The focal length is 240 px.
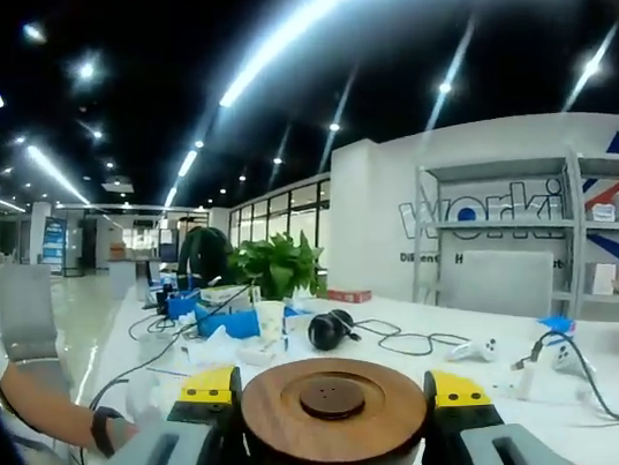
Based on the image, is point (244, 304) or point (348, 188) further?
point (348, 188)

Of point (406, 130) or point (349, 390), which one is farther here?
point (406, 130)

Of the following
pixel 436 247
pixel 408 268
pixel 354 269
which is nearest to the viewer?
pixel 436 247

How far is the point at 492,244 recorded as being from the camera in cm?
190.6

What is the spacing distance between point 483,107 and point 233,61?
2632 millimetres

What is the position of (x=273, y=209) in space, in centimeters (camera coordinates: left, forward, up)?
(83.9, 571.5, 54.4)

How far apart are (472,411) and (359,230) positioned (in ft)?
10.228

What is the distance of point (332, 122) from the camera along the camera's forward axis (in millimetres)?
3049

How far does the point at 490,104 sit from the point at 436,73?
728 mm

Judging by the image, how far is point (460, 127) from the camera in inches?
89.11

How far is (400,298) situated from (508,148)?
217.4 centimetres

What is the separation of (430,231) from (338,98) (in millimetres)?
1852

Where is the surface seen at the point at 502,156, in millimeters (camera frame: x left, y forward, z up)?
(-1554, 1507, 688)

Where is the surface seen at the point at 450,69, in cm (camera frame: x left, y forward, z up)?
(-126.4, 169.4, 162.4)

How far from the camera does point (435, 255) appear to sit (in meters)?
2.404

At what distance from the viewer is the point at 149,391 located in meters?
0.134

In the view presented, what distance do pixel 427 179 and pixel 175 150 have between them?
3.816 meters

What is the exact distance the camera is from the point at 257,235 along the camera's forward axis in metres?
5.893

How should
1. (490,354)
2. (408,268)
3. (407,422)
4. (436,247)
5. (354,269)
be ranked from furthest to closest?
(354,269) → (408,268) → (436,247) → (490,354) → (407,422)

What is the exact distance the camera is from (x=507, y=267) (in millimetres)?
768

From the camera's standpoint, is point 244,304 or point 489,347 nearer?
point 489,347

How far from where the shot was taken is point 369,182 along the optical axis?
3070mm

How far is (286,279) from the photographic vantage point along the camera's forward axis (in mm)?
718
